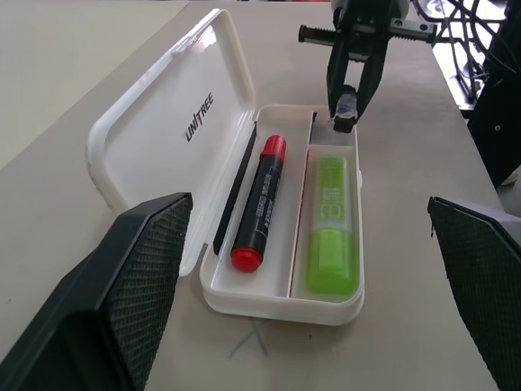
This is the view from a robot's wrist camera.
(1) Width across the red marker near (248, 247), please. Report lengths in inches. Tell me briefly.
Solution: The real-world width of the red marker near (248, 247) is close to 0.7 inches.
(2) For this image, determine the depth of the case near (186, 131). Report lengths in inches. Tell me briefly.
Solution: In camera coordinates, the case near (186, 131) has a depth of 8.2 inches.
